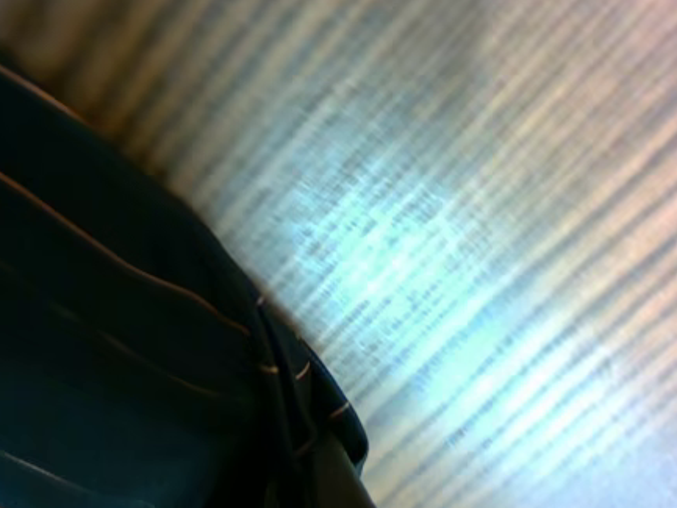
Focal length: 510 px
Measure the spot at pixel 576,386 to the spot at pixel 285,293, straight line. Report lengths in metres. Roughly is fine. ~0.08 m
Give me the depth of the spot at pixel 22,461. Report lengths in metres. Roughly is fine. ~0.09 m
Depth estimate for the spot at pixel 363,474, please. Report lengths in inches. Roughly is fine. ~5 in
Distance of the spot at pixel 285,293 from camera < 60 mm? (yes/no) no
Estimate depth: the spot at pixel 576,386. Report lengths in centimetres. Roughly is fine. ~13 cm
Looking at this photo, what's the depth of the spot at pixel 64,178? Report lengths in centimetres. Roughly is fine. ~7 cm
